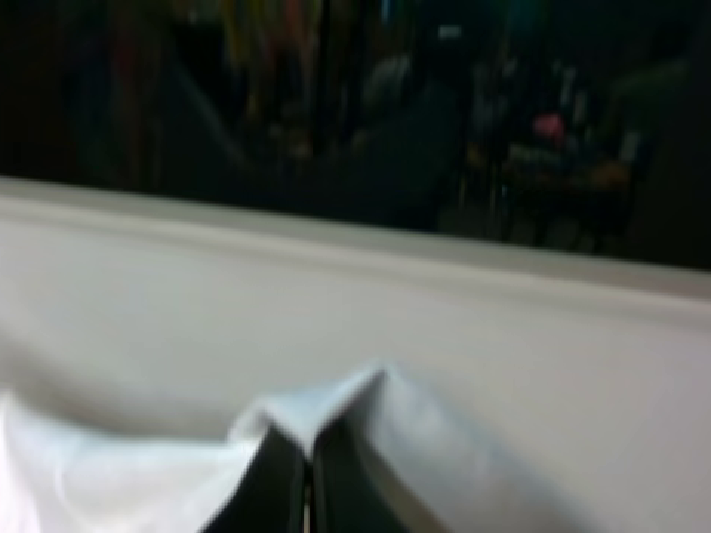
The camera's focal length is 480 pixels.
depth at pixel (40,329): 526 mm
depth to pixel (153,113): 476 mm
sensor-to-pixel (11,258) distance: 493 mm
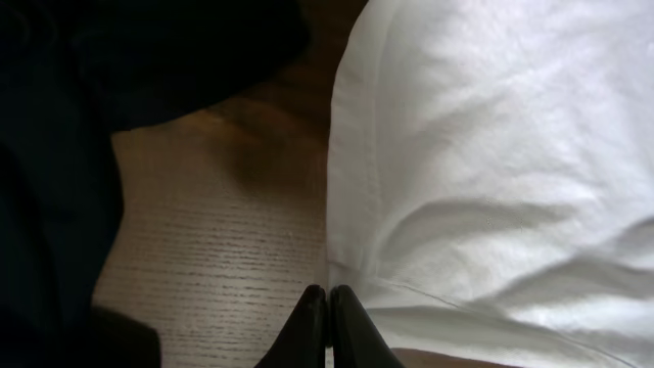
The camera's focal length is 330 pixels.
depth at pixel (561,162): 194 mm
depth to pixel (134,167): 165 mm
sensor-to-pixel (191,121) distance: 166 mm
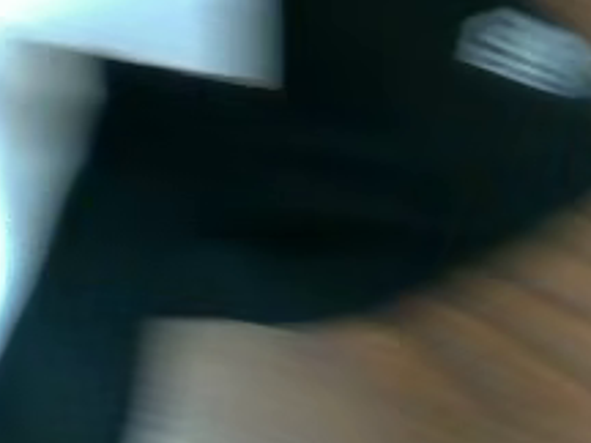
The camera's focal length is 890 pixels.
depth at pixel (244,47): 186 mm
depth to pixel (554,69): 209 mm
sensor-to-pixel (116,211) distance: 186 mm
